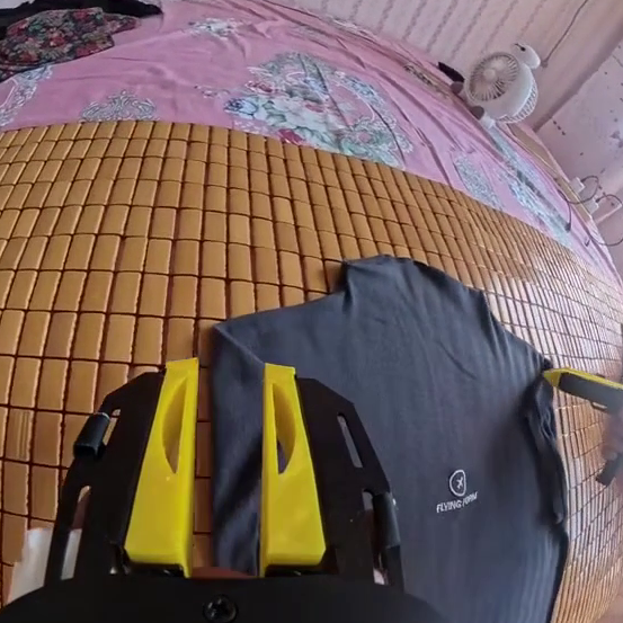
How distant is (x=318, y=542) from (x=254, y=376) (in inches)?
6.93

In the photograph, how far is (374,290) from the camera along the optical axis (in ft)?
1.025

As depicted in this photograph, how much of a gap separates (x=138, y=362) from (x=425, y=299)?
290mm

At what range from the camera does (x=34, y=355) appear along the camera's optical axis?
0.563 feet

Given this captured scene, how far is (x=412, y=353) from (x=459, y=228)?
0.249 meters

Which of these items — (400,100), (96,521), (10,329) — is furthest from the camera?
(400,100)

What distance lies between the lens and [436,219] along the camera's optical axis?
17.24 inches

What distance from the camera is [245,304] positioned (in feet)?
0.842

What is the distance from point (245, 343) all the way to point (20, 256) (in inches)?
8.64

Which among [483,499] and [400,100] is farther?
[400,100]

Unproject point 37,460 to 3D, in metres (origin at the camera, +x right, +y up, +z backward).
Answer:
(-0.182, -0.097, -0.143)

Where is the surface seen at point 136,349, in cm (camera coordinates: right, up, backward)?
(-12.6, -2.6, -20.5)

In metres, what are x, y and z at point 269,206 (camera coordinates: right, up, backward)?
(-0.040, 0.110, -0.324)

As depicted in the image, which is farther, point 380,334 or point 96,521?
point 380,334

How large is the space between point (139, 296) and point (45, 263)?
0.312 feet

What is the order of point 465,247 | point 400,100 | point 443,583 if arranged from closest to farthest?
point 443,583
point 465,247
point 400,100

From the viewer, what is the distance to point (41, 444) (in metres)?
0.149

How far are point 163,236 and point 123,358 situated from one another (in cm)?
11.9

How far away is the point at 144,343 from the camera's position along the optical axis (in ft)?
0.689

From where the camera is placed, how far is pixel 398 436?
10.21 inches

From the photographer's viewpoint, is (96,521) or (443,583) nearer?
(96,521)

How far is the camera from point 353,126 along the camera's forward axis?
1.601ft

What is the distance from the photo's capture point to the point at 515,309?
1.405 ft
